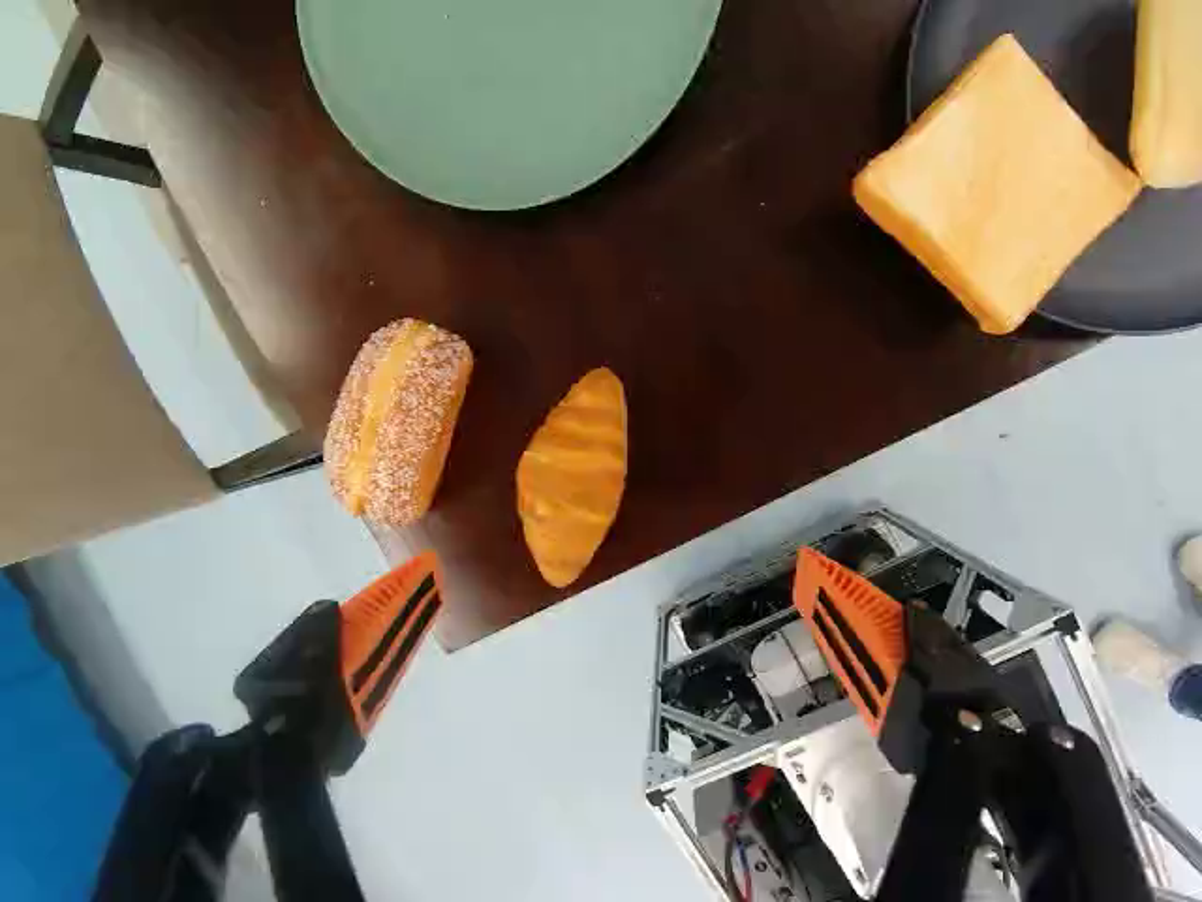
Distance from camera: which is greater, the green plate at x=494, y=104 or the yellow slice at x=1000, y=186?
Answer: The green plate
